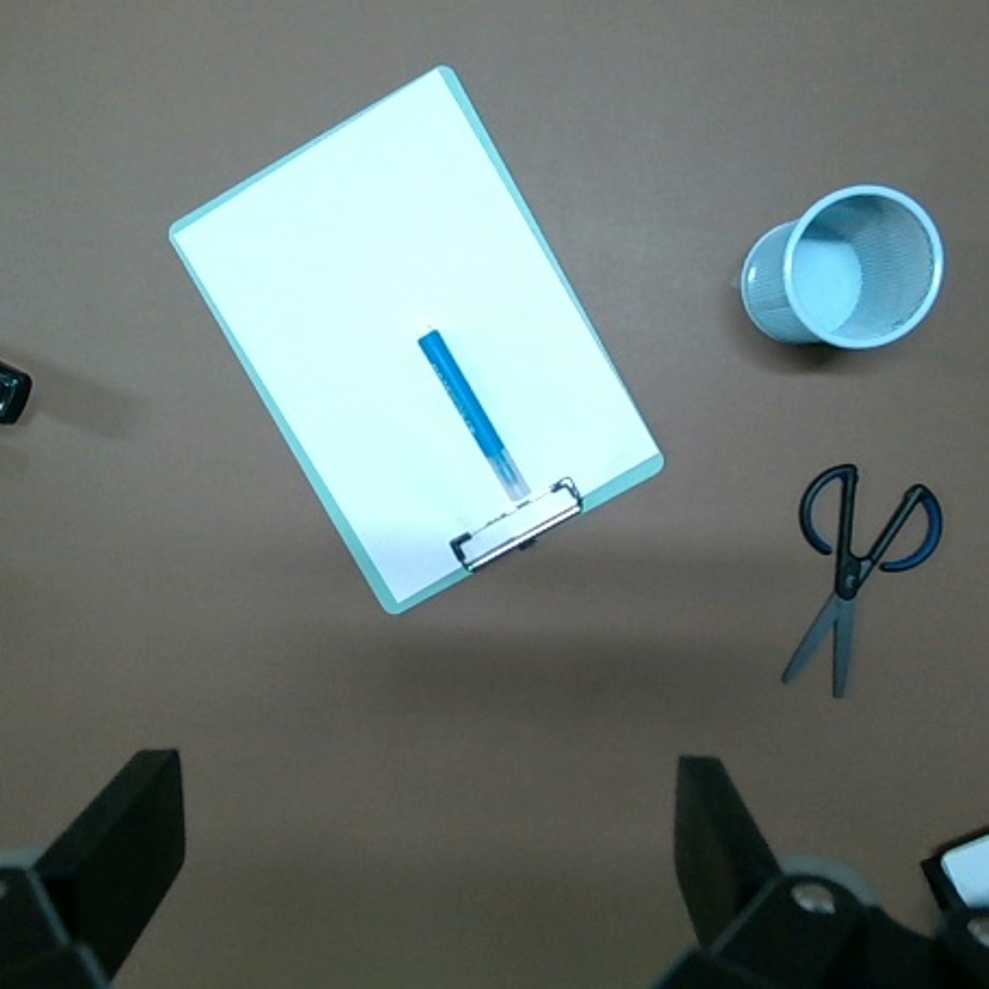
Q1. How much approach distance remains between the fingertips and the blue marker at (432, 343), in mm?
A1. ~410 millimetres

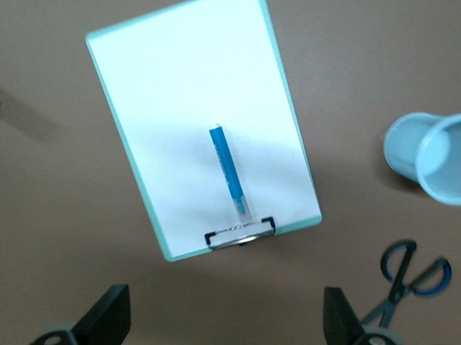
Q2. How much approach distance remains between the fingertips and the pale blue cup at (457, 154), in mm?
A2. ~226 millimetres

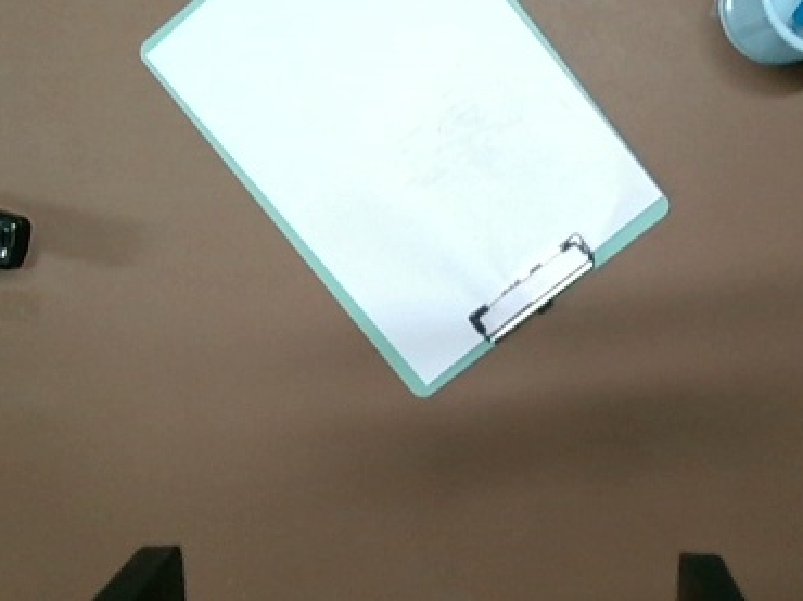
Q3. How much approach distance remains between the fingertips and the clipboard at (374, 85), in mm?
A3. ~421 millimetres

